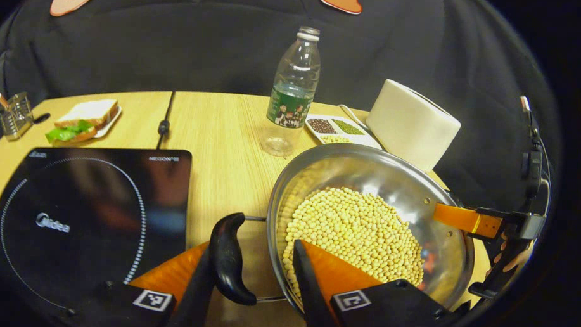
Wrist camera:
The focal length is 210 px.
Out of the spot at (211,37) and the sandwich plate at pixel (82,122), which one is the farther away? spot at (211,37)
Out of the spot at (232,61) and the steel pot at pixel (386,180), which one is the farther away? spot at (232,61)
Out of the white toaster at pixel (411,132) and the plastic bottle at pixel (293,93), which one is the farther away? white toaster
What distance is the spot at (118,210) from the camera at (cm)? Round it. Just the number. 12
